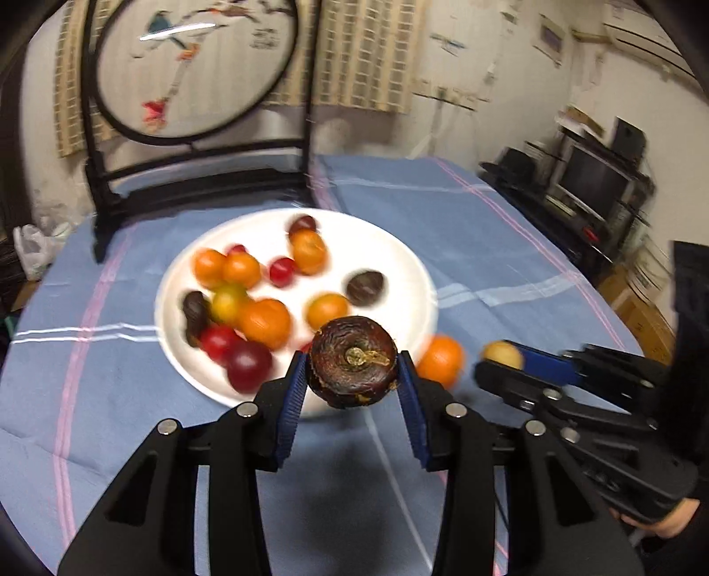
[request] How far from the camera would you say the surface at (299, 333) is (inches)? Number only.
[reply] 9.1
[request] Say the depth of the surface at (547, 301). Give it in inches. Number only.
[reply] 12.1
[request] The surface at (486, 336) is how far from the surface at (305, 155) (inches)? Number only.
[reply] 13.3
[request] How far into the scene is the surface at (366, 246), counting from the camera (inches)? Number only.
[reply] 12.3
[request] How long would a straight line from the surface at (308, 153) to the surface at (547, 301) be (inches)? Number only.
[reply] 15.8
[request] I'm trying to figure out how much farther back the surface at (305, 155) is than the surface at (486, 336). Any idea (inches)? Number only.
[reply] 4.2
